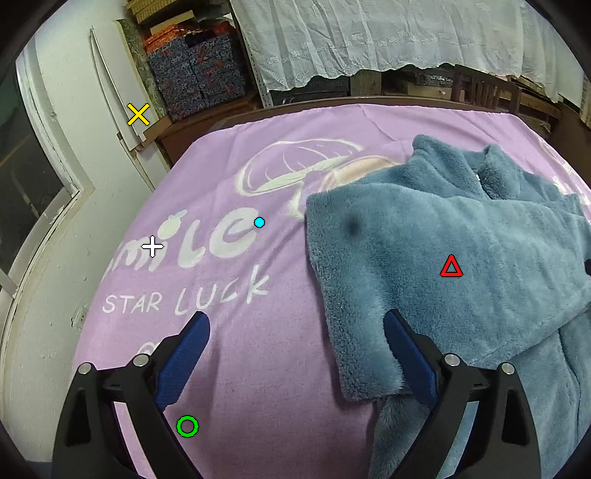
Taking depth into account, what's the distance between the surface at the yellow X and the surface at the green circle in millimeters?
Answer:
Roughly 1338mm
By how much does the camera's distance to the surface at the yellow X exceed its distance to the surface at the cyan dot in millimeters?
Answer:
Roughly 616mm
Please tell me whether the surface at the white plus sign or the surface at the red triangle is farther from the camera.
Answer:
The surface at the white plus sign
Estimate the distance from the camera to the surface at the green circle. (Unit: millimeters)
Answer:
Roughly 99mm
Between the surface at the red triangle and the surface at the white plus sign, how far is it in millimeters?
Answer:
Roughly 273mm
